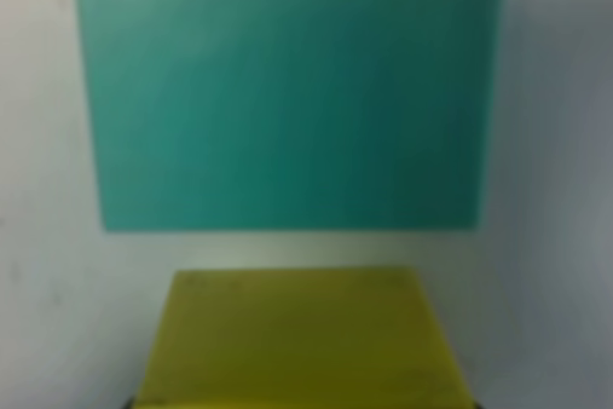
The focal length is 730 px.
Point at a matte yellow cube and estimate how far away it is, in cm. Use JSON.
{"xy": [304, 401], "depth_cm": 9.3}
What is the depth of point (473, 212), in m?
0.12
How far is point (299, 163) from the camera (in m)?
0.11
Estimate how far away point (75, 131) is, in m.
0.11
